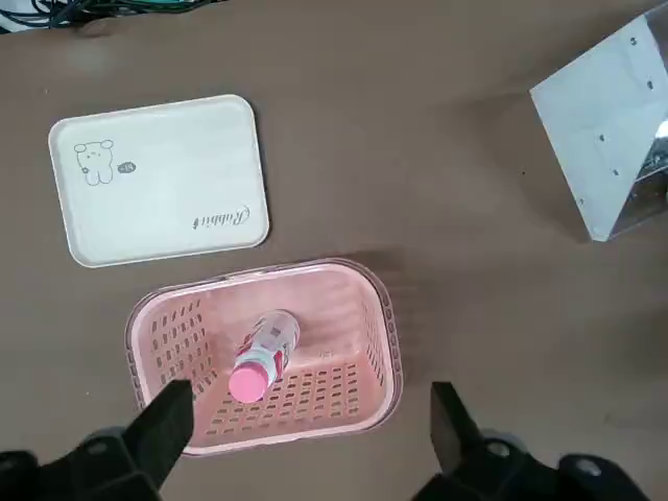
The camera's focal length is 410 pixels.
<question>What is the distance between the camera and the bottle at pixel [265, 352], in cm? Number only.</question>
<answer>45.2</answer>
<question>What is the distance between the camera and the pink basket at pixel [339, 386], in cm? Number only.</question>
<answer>54.5</answer>
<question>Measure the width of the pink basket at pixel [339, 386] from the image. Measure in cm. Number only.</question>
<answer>20.0</answer>
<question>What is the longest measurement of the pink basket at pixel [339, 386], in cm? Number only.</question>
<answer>29.6</answer>
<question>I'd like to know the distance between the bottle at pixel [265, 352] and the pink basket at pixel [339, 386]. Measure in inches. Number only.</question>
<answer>5.6</answer>
